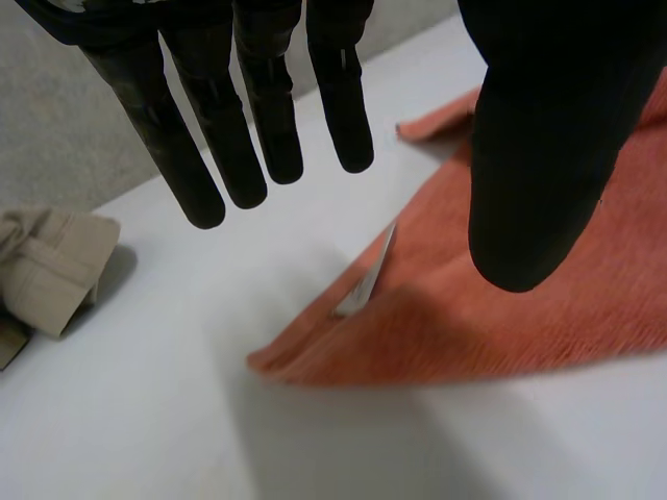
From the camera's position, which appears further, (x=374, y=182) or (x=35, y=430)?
(x=374, y=182)

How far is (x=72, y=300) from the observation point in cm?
29.9

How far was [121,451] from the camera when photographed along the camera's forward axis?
0.206m

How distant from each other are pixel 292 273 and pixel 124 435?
0.425 ft

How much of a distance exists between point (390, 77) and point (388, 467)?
51.8 centimetres

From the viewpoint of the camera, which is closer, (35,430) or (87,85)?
(35,430)

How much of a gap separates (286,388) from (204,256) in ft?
0.547

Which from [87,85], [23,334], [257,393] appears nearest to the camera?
[257,393]

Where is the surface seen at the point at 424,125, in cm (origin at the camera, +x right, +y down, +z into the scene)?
(7.9, -11.2, 35.7)

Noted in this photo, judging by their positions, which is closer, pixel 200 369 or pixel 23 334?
pixel 200 369

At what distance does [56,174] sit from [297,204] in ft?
1.487

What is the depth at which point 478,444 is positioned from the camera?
0.516ft

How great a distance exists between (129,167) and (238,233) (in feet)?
1.272

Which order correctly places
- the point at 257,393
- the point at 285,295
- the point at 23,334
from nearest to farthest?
the point at 257,393
the point at 285,295
the point at 23,334

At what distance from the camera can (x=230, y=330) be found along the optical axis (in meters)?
0.245

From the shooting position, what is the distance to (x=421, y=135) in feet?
1.160

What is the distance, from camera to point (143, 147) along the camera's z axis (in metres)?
0.626

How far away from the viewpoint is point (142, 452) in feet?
0.651

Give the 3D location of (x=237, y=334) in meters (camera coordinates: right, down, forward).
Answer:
(-0.057, 0.048, 0.240)

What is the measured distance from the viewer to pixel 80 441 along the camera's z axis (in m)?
0.219

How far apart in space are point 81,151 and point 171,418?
0.532 metres

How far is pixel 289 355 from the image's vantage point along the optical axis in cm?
21.6

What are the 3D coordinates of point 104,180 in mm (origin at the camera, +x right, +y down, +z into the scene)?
(-350, -111, 619)
